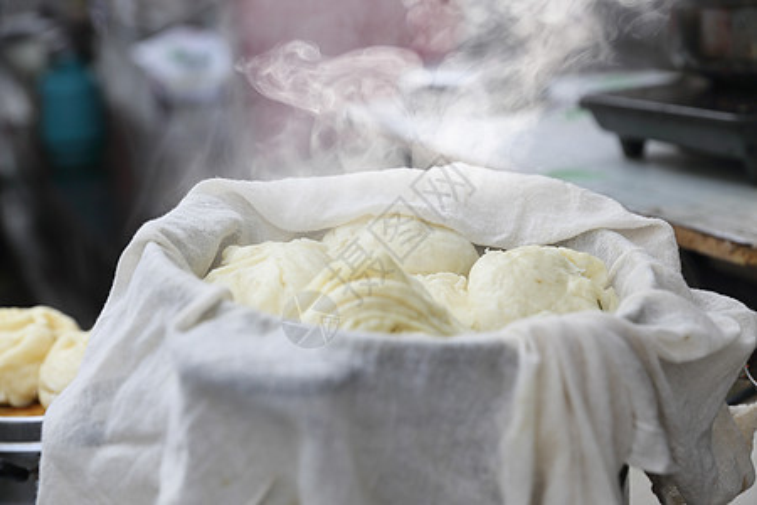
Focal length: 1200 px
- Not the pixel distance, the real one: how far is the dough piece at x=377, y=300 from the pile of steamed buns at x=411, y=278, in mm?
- 52 mm.
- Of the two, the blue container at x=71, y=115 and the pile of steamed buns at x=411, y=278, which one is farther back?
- The blue container.
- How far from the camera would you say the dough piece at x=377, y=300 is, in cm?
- 70.0 cm.
